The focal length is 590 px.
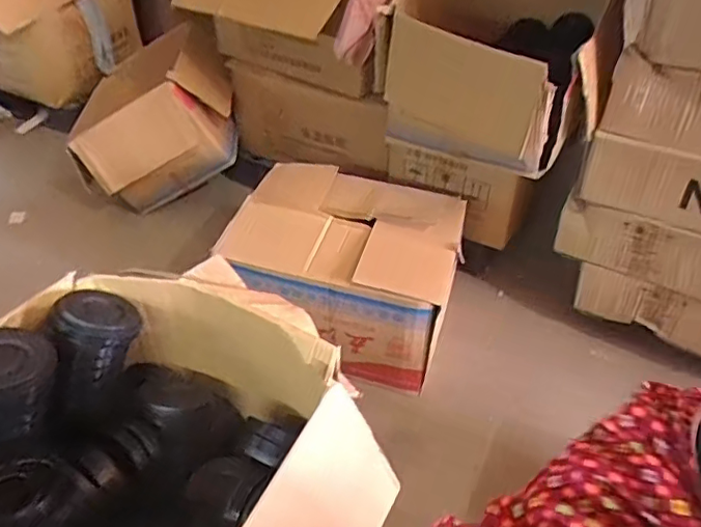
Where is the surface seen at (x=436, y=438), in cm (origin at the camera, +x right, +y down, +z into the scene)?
(22.0, 44.9, 150.4)

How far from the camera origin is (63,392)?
0.835 m

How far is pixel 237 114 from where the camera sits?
2.258m

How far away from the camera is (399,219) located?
159.8cm

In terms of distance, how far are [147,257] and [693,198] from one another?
173.6 centimetres

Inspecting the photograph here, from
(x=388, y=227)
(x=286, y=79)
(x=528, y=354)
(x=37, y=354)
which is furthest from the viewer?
(x=286, y=79)

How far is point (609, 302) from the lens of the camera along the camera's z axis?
1.660 m

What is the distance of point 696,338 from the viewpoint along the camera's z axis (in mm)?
1561

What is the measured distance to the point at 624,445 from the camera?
351mm

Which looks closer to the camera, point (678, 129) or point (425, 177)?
point (678, 129)

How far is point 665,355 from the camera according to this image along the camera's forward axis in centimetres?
166.1

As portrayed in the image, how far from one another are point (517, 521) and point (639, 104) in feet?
4.333

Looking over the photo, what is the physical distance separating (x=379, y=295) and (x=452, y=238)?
0.294m

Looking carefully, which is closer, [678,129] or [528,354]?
[678,129]

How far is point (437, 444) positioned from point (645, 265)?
71.5 cm

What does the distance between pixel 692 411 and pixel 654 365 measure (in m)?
1.495

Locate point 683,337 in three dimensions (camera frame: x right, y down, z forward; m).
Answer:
(0.900, 0.200, 1.580)

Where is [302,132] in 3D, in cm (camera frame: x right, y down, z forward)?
(-17.4, -47.5, 211.8)

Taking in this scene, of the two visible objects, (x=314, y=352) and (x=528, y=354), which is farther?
(x=528, y=354)

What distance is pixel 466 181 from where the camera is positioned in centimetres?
185.0

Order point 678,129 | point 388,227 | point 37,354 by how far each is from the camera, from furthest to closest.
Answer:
point 388,227
point 678,129
point 37,354

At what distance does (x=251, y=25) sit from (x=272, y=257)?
0.782 metres

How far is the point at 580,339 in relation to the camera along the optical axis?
1.777 m
